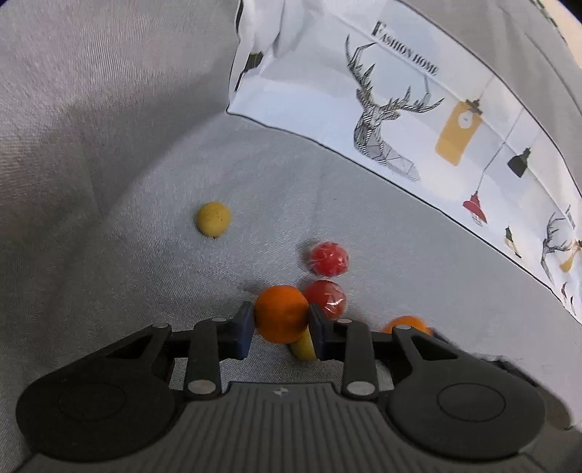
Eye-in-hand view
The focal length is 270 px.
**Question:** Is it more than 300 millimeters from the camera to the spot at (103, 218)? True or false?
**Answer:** False.

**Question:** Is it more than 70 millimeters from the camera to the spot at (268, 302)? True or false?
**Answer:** True.

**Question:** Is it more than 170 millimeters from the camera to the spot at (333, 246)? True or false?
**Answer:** True.

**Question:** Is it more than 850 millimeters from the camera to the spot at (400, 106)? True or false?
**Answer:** False.

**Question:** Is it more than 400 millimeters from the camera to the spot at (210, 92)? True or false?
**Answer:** False.

